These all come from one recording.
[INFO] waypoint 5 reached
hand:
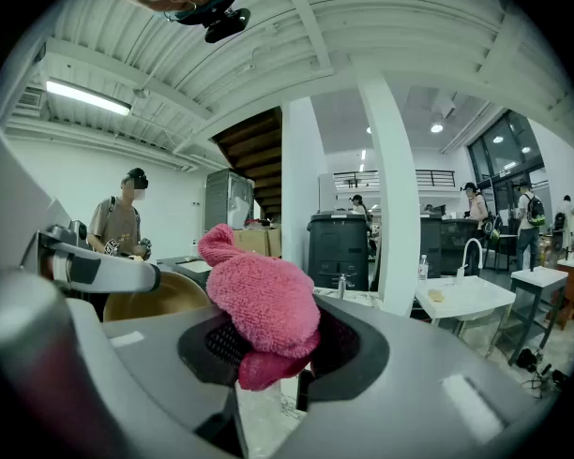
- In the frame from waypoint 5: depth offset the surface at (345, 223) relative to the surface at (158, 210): -1.09 metres.
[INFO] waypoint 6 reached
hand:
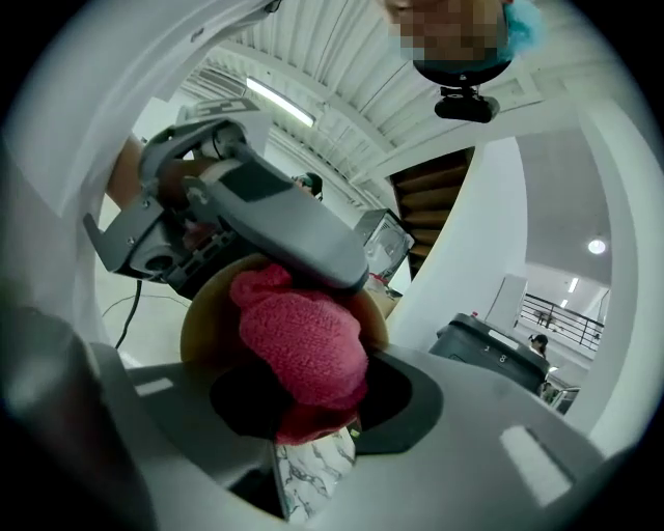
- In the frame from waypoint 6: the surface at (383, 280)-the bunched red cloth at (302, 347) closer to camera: The bunched red cloth at (302, 347).
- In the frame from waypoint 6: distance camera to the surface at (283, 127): 2.50 metres.
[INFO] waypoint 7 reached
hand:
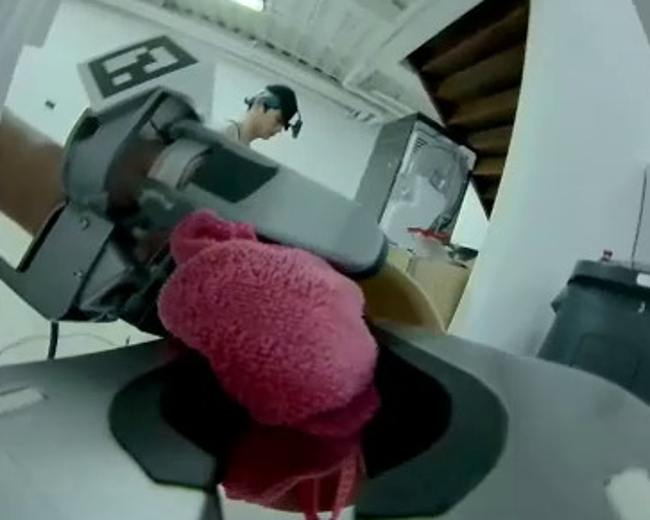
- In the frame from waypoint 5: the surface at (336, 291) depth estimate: 0.84 metres.
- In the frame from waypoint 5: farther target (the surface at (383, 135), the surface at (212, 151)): The surface at (212, 151).
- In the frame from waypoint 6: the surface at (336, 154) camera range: 2.56 metres.
